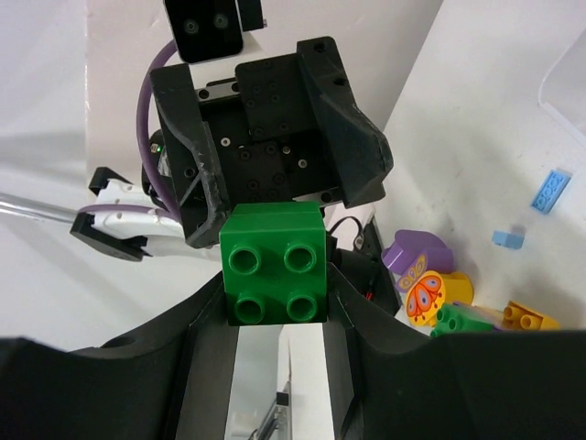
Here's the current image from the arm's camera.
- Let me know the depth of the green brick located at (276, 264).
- 0.110 metres.
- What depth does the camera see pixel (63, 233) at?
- 0.926 metres.
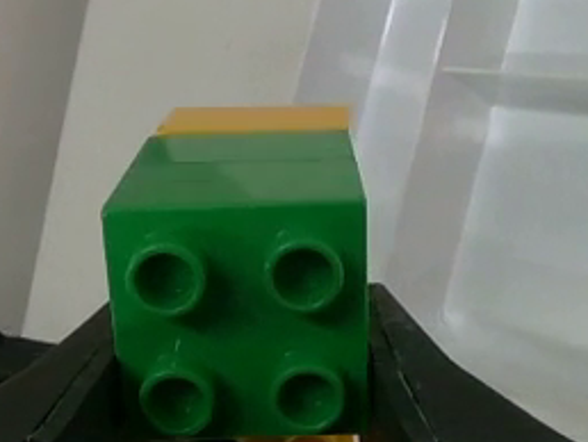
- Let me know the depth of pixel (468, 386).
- 0.099 metres.
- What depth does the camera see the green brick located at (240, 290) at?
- 0.112 metres.
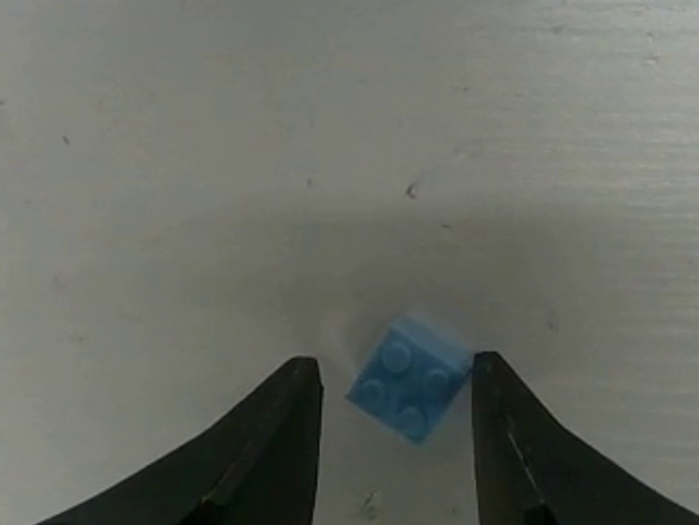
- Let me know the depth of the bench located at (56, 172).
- 0.167 metres.
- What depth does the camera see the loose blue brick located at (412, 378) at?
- 0.147 metres.
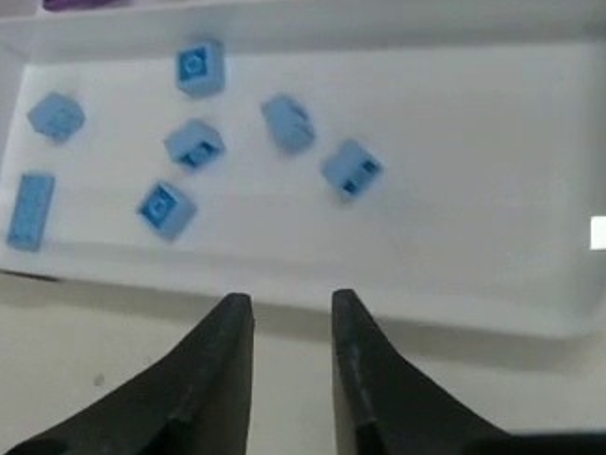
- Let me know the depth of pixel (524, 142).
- 0.234 metres.
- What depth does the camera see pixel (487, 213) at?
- 0.234 metres.
